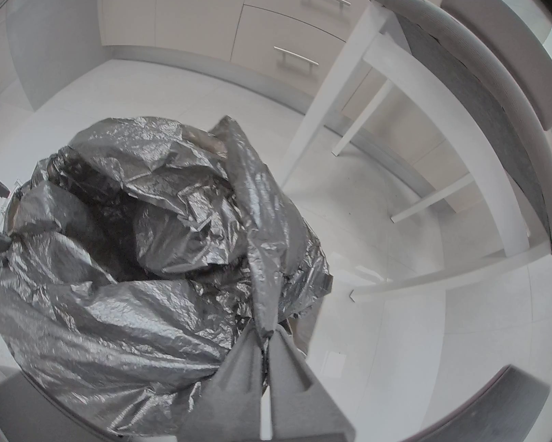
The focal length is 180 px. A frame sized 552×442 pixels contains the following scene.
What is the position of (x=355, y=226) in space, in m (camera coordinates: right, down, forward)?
(0.241, 0.016, 0.517)

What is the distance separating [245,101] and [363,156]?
0.529m

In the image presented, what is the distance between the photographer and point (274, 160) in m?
0.513

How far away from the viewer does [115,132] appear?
3.52 inches

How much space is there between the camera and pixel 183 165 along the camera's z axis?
0.335ft

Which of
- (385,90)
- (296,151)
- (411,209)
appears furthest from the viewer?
(411,209)

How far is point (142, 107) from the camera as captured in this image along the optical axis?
440 millimetres

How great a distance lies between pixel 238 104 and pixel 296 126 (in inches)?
9.06

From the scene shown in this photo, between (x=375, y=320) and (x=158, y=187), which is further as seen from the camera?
(x=375, y=320)

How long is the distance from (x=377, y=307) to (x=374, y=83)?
2.283 ft

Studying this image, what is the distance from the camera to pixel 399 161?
0.688 metres

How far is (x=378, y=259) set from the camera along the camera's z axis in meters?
0.502

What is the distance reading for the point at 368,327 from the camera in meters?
0.400

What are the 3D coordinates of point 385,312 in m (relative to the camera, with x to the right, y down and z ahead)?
(0.329, 0.262, 0.438)

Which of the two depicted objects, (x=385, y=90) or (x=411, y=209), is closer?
(x=385, y=90)

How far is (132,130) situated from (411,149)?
0.835 m

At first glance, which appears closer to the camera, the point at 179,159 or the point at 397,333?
the point at 179,159

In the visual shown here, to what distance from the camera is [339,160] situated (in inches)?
24.78

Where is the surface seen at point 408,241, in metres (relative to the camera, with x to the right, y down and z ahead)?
(0.515, 0.072, 0.598)

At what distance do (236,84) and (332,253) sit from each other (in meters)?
0.766

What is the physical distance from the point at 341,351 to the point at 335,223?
0.338 m

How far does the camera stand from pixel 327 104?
0.700 ft

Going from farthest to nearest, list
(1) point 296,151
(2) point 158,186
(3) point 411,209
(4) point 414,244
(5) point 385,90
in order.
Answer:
1. (4) point 414,244
2. (3) point 411,209
3. (5) point 385,90
4. (1) point 296,151
5. (2) point 158,186
